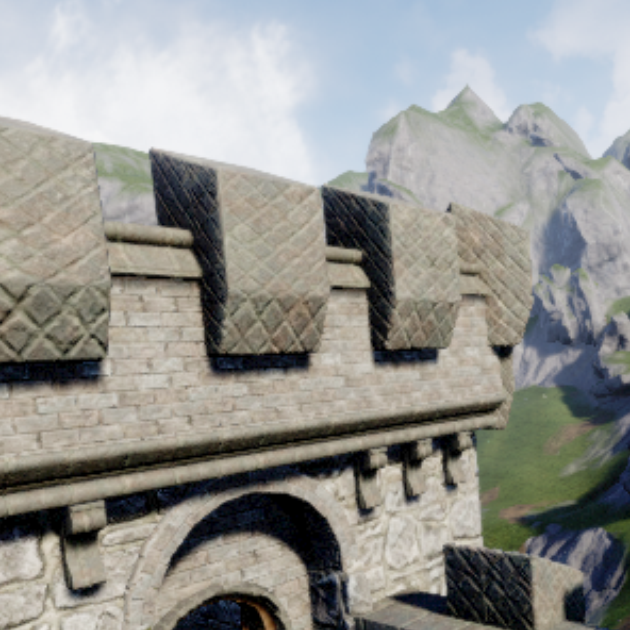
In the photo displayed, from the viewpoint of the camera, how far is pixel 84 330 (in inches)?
244

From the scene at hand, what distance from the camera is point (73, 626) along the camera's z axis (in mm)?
6494

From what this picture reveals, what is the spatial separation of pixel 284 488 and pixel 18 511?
3196 millimetres

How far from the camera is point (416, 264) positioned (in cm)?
904

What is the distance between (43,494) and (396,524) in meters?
5.24

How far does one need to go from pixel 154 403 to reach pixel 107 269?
4.63 feet

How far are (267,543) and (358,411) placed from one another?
2.23m

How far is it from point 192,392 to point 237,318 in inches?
35.4

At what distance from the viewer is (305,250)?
7.81 m

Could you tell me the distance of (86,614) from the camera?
659 centimetres

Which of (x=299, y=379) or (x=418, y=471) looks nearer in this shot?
(x=299, y=379)

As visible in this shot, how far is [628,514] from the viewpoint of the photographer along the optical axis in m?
45.6

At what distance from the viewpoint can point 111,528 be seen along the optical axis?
6912mm

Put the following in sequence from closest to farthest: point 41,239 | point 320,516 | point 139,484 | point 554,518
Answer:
point 41,239 < point 139,484 < point 320,516 < point 554,518

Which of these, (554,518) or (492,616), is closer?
(492,616)

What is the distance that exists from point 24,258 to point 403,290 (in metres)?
4.52

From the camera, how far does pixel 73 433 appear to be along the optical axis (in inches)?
250

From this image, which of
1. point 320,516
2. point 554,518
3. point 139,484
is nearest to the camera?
point 139,484

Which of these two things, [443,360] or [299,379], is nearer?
[299,379]

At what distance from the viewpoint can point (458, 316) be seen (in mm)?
10402

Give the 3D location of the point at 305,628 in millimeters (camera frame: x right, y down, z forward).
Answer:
(-156, 4499, 9178)

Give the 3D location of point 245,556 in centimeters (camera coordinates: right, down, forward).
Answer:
(-92, 320, 872)

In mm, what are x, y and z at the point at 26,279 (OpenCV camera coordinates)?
(-2239, -211, 5822)
